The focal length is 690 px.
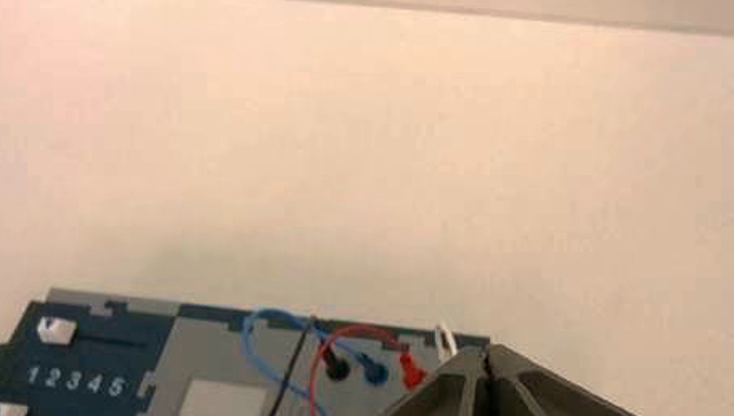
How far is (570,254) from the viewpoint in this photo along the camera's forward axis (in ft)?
1.65

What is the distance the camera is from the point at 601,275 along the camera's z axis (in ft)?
1.60

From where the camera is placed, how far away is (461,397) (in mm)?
107

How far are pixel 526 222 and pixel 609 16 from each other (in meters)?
0.24

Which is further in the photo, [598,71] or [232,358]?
[598,71]

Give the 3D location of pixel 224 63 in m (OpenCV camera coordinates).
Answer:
(-0.141, -0.145, 0.720)

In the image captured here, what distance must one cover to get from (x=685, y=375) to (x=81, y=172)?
1.820 feet

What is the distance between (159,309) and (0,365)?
0.348ft

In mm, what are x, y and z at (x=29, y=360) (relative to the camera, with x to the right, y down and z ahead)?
(-212, 98, 454)

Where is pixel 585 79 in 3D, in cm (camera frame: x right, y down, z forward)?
(19.7, -11.6, 60.3)

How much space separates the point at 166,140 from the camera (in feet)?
2.21

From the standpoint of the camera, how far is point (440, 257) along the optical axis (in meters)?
0.53

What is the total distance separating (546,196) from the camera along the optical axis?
53.9cm

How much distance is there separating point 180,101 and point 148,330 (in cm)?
31.6

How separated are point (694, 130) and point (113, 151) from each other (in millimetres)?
527

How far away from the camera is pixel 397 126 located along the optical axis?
0.62 metres

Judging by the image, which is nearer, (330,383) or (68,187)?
(330,383)

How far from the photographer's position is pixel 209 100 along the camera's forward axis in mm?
693

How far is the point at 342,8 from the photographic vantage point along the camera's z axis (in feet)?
2.40

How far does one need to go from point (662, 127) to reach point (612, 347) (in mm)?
207

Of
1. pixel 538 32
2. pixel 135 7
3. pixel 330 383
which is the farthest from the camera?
pixel 135 7

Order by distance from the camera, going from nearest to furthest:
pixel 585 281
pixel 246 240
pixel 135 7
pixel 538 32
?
pixel 585 281, pixel 246 240, pixel 538 32, pixel 135 7

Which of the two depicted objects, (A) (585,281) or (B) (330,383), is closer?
(B) (330,383)
